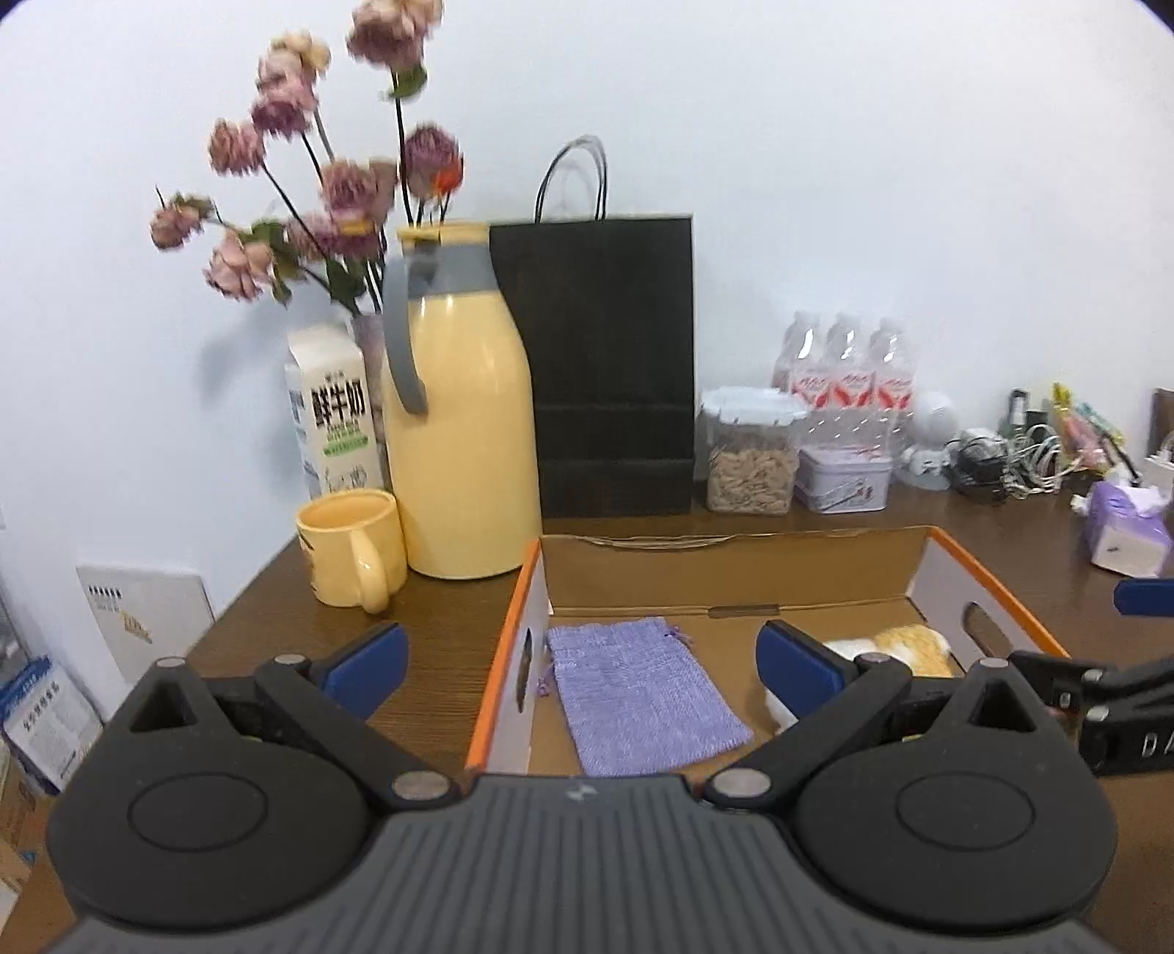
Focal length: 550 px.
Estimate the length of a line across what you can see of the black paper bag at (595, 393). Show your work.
Real span ≈ 31.9 cm
Edge pixels: (590, 220), (600, 515)
Apparent span = √((600 - 590)² + (515 - 220)²) = 295 px
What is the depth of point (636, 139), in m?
0.568
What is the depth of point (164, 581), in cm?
79.0
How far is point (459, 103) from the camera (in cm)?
54.9
